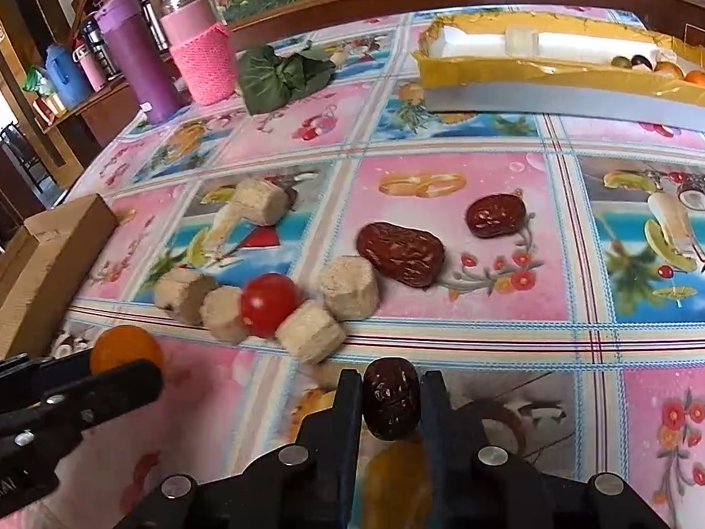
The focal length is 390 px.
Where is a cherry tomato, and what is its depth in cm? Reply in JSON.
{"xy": [268, 303], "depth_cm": 16.6}
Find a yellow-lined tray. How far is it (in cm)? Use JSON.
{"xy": [580, 96], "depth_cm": 23.4}
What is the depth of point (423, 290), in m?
0.183
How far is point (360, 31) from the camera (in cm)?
45.0
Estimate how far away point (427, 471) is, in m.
0.130
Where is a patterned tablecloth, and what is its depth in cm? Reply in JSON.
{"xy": [674, 288], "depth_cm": 15.0}
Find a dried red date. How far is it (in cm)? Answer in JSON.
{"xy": [390, 397], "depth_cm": 12.2}
